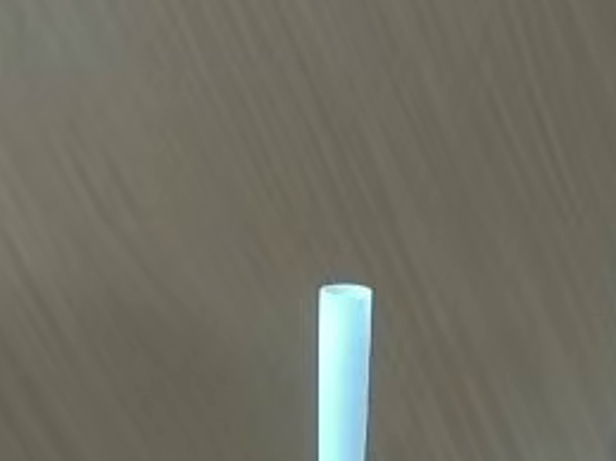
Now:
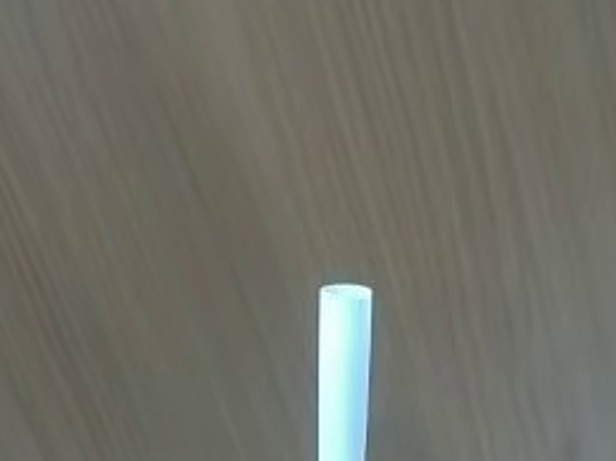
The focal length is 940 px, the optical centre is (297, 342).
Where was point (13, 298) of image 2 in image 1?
out of view
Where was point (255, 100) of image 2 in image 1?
[272, 355]
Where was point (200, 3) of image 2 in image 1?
[217, 288]
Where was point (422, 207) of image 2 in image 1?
[426, 415]
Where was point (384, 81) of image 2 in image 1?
[378, 319]
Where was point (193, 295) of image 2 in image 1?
out of view
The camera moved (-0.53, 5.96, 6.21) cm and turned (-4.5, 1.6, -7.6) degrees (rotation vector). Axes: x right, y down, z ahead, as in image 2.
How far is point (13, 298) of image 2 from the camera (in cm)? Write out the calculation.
In image 1: out of view, so can't triangulate
Depth ~ 33.5 cm
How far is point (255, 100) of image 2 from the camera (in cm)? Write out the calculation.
In image 1: (272, 355)
Lens distortion: small
Without the rotation = (272, 355) rotated by (4.5, -1.6, 7.6) degrees = (249, 276)
Disparity in y = 276 - 100 = 176 px
Pixels from centre = 276 - 342 = -66 px
Depth = (focal length * move down - pixels from centre * move ahead) / disparity = (940 * 5.96 - (-66) * 6.21) / 176 = (5602.4 - (-409.86)) / 176 = 6012.26 / 176 = 34.2 cm
